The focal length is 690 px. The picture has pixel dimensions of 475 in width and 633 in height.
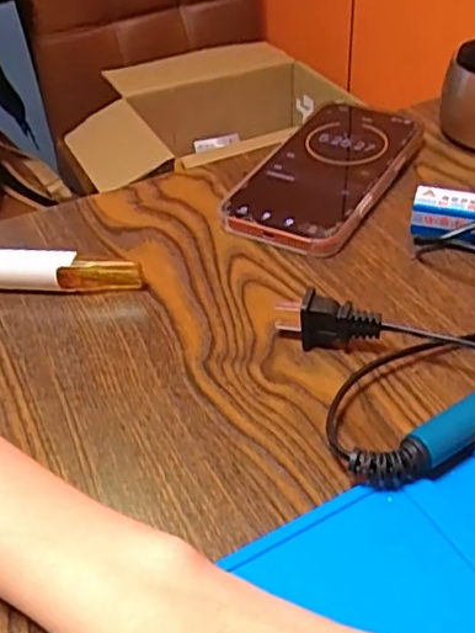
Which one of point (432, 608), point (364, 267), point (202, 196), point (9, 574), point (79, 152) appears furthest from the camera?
point (79, 152)

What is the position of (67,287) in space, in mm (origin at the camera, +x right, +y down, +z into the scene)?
(-95, -15, 393)

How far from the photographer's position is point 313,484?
287 millimetres

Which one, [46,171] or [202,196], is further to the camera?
[46,171]

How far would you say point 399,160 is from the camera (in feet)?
1.533

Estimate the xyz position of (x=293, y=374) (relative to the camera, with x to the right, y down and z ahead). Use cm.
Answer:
(2.7, 2.9, 33.6)

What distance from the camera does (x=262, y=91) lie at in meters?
1.126

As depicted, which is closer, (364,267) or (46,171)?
(364,267)

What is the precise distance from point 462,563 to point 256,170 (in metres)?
0.297

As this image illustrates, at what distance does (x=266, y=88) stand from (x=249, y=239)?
768mm

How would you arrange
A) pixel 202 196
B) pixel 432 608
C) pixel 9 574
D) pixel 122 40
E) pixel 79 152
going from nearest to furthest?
pixel 9 574
pixel 432 608
pixel 202 196
pixel 79 152
pixel 122 40

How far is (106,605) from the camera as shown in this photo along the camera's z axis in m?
0.203

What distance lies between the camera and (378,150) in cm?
47.2

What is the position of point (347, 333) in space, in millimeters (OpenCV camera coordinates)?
(54, 8, 338)

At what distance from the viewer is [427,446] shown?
274mm

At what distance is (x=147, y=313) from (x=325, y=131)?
0.204 metres

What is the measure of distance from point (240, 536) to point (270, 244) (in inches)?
7.88

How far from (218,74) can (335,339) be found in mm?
836

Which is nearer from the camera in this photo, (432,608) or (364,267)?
(432,608)

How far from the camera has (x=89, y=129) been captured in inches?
41.43

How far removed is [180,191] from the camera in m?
0.479

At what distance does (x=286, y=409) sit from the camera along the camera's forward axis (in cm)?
32.0

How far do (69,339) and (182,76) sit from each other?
78.1 cm
